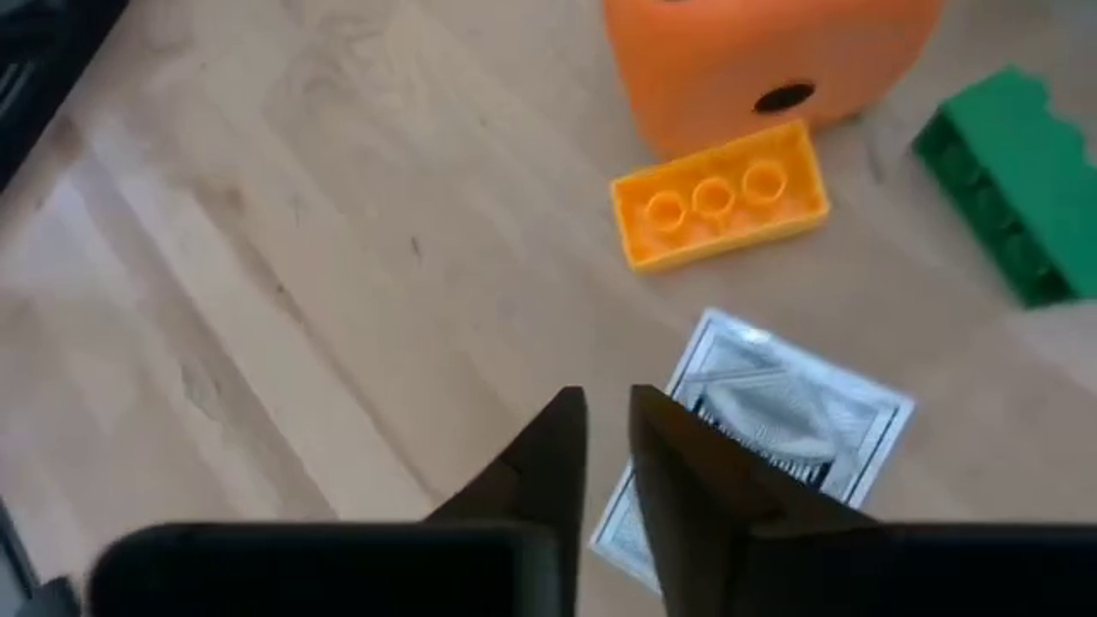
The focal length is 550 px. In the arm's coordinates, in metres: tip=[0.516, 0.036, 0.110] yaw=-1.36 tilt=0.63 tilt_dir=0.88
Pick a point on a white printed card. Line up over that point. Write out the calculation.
White printed card: pixel (775, 436)
Going straight down, the gripper lands at: (691, 392)
Error right in the image ~ 0.028 m
Error up in the image ~ -0.012 m
Image right, in the arm's axes = (cos(yaw), sin(yaw)) = (cos(-1.36), sin(-1.36)) = (0.209, -0.978)
Image up, in the arm's axes = (-sin(yaw), cos(yaw)) = (0.978, 0.209)
Move = error right * image right + error up * image up = 0.028 * (0.209, -0.978) + (-0.012) * (0.978, 0.209) = (-0.006, -0.030) m
New position = tip + move = (0.516, 0.036) + (-0.006, -0.030) = (0.510, 0.006) m
Distance to move = sqrt((-0.006)**2 + (-0.030)**2) = 0.031 m
Lined up before moving (within 0.02 m)? 0.031 >= 0.02, so no
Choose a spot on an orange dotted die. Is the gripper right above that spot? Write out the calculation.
Orange dotted die: pixel (773, 62)
Going straight down, the gripper lands at: (691, 392)
Error right in the image ~ 0.033 m
Error up in the image ~ 0.084 m
Image right, in the arm's axes = (cos(yaw), sin(yaw)) = (cos(-1.36), sin(-1.36)) = (0.209, -0.978)
Image up, in the arm's axes = (-sin(yaw), cos(yaw)) = (0.978, 0.209)
Move = error right * image right + error up * image up = 0.033 * (0.209, -0.978) + 0.084 * (0.978, 0.209) = (0.089, -0.015) m
New position = tip + move = (0.516, 0.036) + (0.089, -0.015) = (0.605, 0.021) m
Distance to move = sqrt(0.089**2 + (-0.015)**2) = 0.090 m
Lined up (within 0.02 m)? 0.090 >= 0.02, so no
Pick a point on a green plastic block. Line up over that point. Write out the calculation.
Green plastic block: pixel (1015, 180)
Going straight down, the gripper lands at: (691, 392)
Error right in the image ~ 0.091 m
Error up in the image ~ 0.058 m
Image right, in the arm's axes = (cos(yaw), sin(yaw)) = (cos(-1.36), sin(-1.36)) = (0.209, -0.978)
Image up, in the arm's axes = (-sin(yaw), cos(yaw)) = (0.978, 0.209)
Move = error right * image right + error up * image up = 0.091 * (0.209, -0.978) + 0.058 * (0.978, 0.209) = (0.076, -0.077) m
New position = tip + move = (0.516, 0.036) + (0.076, -0.077) = (0.592, -0.041) m
Distance to move = sqrt(0.076**2 + (-0.077)**2) = 0.108 m
Lined up before moving (within 0.02 m)? 0.108 >= 0.02, so no
